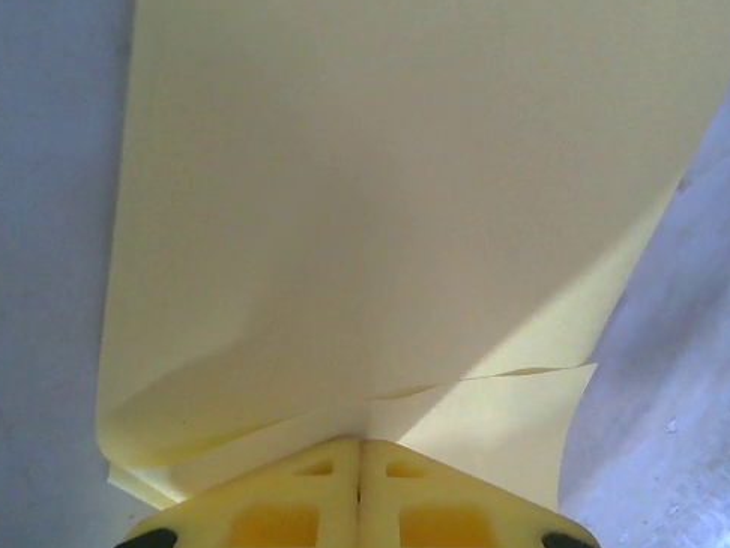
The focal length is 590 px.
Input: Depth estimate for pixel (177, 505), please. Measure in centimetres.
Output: 6.9 centimetres
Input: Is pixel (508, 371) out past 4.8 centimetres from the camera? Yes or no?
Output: yes
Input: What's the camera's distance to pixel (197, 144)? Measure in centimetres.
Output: 5.6 centimetres
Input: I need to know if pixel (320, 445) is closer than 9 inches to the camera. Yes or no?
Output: yes
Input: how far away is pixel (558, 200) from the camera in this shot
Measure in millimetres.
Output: 95 millimetres
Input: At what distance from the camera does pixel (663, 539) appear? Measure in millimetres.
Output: 266 millimetres
